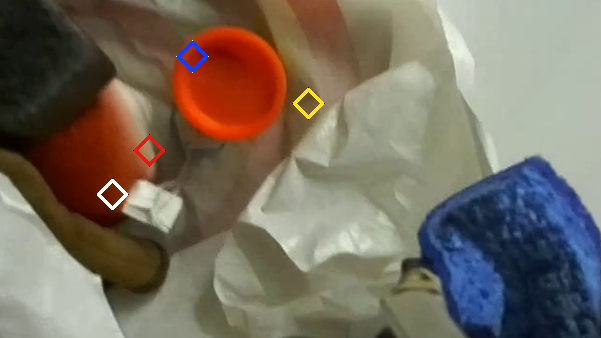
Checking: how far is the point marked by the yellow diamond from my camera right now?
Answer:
0.375 meters.
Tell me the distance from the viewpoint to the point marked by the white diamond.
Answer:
0.343 meters.
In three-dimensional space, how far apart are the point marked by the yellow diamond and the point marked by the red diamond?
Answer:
0.085 meters.
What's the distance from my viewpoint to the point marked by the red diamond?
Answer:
0.357 meters.
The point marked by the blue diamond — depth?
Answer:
0.320 meters.
